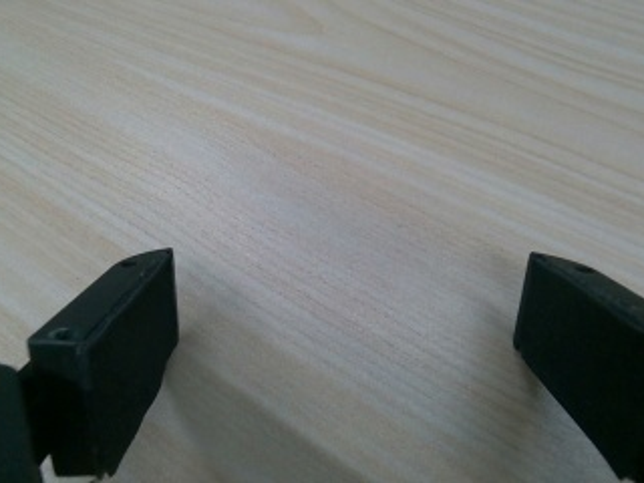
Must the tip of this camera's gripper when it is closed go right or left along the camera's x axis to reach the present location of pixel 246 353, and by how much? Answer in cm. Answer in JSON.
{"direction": "left", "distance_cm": 2.2}

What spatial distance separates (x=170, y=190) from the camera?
0.401 ft

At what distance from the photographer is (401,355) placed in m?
0.103

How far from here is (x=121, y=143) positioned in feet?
0.425

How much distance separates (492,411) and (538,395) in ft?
0.038

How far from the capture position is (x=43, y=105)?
0.136 m

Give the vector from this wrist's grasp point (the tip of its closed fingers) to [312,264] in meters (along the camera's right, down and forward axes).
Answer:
(-0.006, -0.001, 0.000)

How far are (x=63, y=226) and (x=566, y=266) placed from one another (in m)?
0.119

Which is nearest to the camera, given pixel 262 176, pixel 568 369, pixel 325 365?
pixel 568 369

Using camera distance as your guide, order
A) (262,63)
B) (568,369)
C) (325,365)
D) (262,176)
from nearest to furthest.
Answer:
(568,369) < (325,365) < (262,176) < (262,63)

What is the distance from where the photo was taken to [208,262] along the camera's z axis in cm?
11.2

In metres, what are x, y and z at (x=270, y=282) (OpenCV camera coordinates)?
(-0.013, 0.010, 0.110)

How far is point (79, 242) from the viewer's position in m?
0.113

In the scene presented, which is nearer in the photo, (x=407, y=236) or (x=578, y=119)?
(x=407, y=236)

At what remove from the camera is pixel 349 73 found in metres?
0.147

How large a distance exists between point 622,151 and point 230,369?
130 millimetres

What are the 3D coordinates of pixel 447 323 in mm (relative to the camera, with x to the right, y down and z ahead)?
(30, 20, 107)

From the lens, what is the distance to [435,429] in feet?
0.312

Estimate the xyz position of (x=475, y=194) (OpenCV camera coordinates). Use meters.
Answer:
(0.043, -0.013, 0.125)

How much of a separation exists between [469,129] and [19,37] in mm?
160

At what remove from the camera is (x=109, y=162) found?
126 mm

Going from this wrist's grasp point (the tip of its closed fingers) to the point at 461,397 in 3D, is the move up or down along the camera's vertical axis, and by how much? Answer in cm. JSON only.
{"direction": "down", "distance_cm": 2.8}

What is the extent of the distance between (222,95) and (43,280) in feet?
0.251

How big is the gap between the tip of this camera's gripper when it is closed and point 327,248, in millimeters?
6

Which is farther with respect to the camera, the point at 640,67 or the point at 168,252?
the point at 640,67

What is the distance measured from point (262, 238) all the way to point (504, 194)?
6.9 centimetres

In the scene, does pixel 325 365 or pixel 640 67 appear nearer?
pixel 325 365
